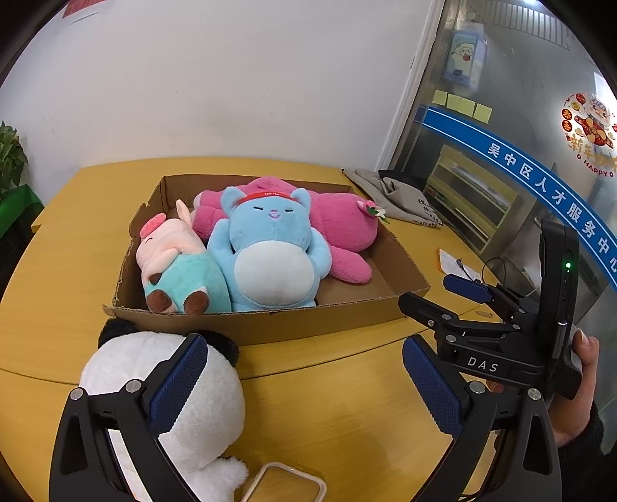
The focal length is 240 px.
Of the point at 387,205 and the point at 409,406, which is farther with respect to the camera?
the point at 387,205

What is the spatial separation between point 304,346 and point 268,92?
0.81 metres

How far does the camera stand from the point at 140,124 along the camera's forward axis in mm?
554

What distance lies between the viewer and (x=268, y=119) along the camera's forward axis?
2.427 ft

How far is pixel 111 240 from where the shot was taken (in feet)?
1.13

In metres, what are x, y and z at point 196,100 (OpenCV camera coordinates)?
(-0.367, -0.555, 0.589)

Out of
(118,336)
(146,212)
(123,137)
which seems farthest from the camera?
(123,137)

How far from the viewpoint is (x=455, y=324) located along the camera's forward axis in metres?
0.13

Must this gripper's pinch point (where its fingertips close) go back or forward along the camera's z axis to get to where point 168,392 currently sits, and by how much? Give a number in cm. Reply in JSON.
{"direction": "back", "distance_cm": 6.1}

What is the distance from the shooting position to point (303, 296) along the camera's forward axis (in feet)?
0.97

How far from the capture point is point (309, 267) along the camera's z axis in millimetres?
302

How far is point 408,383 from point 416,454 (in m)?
0.11

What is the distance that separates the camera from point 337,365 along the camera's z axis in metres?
0.30

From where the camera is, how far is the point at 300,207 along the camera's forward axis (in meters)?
0.33

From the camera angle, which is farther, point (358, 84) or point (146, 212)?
point (358, 84)

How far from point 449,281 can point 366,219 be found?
8.95 inches

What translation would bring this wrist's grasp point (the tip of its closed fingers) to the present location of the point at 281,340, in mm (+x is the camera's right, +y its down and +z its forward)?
(-32, 63, 171)

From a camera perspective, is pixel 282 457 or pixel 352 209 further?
pixel 352 209

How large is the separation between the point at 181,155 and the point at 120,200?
1.177 feet

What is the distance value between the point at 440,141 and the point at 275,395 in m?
1.12

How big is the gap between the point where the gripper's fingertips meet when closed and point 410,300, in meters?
0.09

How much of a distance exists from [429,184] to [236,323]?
3.444 feet

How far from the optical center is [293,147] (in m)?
0.86

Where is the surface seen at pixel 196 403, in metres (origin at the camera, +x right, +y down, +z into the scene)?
(-0.078, 0.099, 0.136)

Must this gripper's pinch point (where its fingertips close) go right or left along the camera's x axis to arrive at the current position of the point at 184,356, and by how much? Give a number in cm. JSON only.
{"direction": "left", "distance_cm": 5.2}

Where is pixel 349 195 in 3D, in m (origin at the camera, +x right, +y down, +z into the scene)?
(0.082, -0.133, 0.430)

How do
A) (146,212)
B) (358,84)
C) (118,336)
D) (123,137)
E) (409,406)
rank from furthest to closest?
1. (358,84)
2. (123,137)
3. (146,212)
4. (409,406)
5. (118,336)
